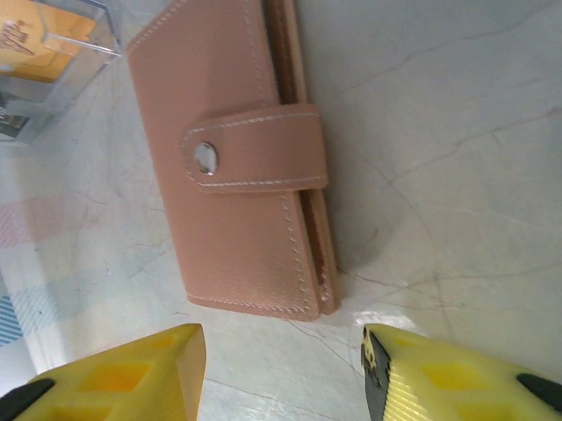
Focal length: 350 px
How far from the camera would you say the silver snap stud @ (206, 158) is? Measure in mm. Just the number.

103

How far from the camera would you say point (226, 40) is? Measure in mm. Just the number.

95

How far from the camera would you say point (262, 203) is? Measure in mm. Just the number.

100

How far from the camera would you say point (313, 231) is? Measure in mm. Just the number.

97

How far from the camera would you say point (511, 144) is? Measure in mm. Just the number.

73

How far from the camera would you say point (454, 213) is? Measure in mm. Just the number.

84

